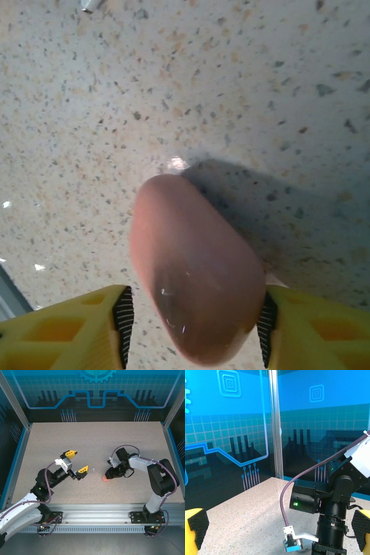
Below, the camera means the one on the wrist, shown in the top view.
What's the depth to the spot at pixel x=177, y=24? Tell me briefly.
Answer: The spot at pixel x=177, y=24 sits about 10.2 cm away.
What's the length of the vector from the spot at pixel x=177, y=24 to the spot at pixel x=138, y=160? Tell me briefly.
Answer: It comes to 5.4 cm.
Give the depth of the case located at x=192, y=262 relative to the camera. Tell me briefly.
Answer: Around 7.7 cm.
